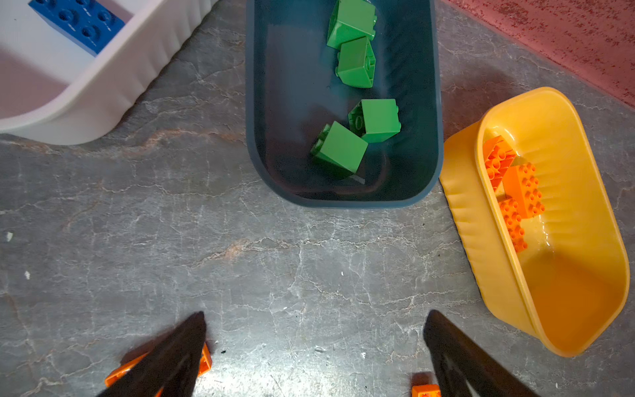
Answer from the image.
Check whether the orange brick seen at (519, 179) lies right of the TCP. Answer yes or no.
yes
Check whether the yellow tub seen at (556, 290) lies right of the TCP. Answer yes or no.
yes
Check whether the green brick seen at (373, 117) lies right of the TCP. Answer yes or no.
yes
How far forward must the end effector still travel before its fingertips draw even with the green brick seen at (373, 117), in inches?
~6.3 inches
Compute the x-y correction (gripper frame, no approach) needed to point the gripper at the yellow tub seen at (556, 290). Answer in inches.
12.3 inches right and 5.6 inches down
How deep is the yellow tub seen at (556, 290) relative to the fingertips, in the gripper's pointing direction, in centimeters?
~14.1 centimeters
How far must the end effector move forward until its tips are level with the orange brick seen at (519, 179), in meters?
~0.193 meters
